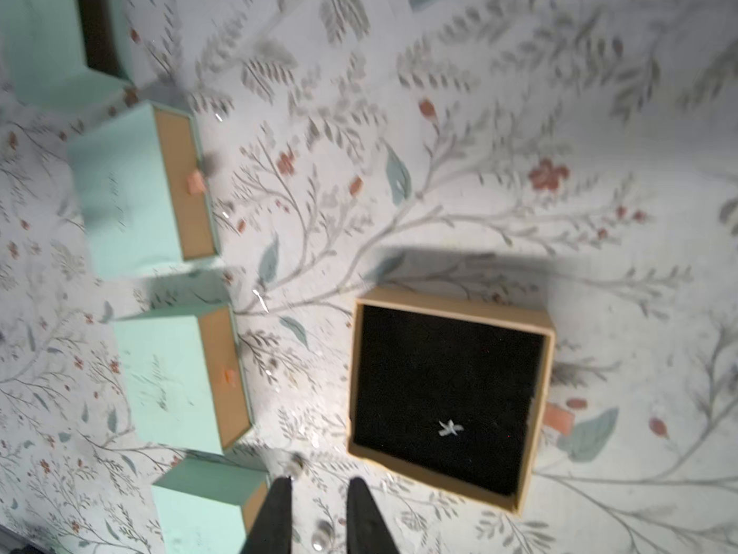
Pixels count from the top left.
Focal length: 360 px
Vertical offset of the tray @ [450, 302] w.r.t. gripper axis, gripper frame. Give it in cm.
Moving 0.4 centimeters up aligns it.

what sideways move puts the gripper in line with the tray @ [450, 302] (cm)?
Maybe 6.5 centimeters to the right.

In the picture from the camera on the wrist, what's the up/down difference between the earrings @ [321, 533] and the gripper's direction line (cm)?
17.3 centimeters down relative to the gripper axis.

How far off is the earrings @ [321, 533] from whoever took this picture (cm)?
I'd say 26.0 centimeters.

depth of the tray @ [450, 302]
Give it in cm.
Roughly 18.3 centimeters.

